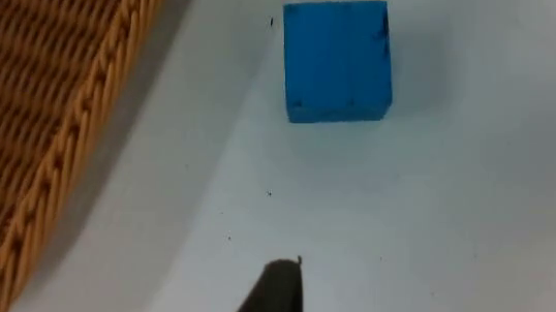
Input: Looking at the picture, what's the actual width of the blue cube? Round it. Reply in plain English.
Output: Best guess: 0.05 m.
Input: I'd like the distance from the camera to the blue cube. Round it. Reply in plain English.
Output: That's 0.29 m.
